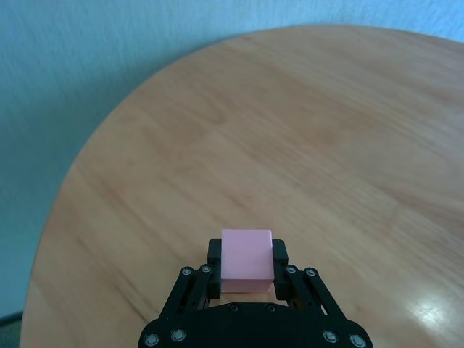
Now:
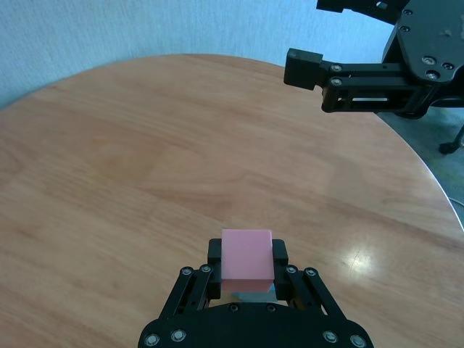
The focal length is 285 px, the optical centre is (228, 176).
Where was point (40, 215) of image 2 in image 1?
[250, 183]
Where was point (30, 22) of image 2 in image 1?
out of view
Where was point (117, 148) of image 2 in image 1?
[332, 123]
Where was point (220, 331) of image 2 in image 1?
on the gripper
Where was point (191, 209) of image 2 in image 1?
[448, 231]
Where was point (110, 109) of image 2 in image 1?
[316, 76]
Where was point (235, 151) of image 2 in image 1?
out of view
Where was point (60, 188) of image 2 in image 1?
[270, 156]
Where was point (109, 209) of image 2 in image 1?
[334, 198]
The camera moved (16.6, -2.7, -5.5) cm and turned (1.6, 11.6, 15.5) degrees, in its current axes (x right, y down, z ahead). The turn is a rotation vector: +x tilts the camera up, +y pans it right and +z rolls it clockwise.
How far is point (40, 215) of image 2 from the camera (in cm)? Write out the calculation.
In image 1: (250, 183)
Lens distortion: small
Without the rotation = (250, 183) rotated by (-1.6, -11.6, -15.5) degrees = (195, 193)
Shift in x = 195 - 40 = 155 px
Pixels from centre = 195 - 228 = -33 px
Depth = (focal length · move right - pixels from centre · move ahead) / shift = (285 · 16.6 - (-33) · (-5.5)) / 155 = (4731 - 181.5) / 155 = 4549.5 / 155 = 29.4 cm
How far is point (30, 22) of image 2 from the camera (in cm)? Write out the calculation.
In image 1: out of view, so can't triangulate
Estimated depth ≈ 37.1 cm
